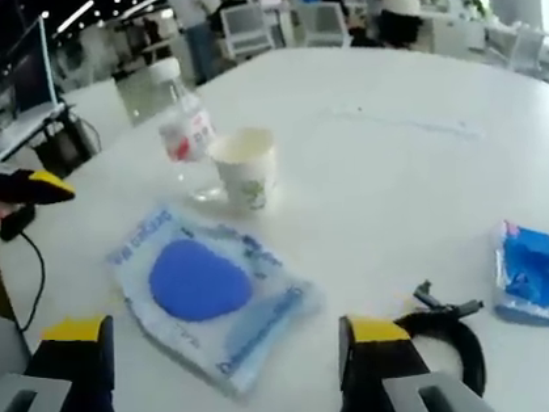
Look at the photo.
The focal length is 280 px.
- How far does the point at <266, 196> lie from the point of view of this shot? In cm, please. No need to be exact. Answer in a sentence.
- That's 29 centimeters.
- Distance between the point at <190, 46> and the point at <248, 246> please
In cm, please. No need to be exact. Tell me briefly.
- roughly 354 centimeters
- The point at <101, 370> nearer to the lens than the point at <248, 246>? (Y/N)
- Y
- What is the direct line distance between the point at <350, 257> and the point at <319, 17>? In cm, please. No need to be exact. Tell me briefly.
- Best guess: 247 centimeters.
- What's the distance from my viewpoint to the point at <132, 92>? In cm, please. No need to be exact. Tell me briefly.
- Around 398 centimeters.
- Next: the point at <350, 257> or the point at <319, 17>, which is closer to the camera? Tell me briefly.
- Going with the point at <350, 257>.
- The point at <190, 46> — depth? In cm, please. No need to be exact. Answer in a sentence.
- The camera is 298 centimeters from the point at <190, 46>.
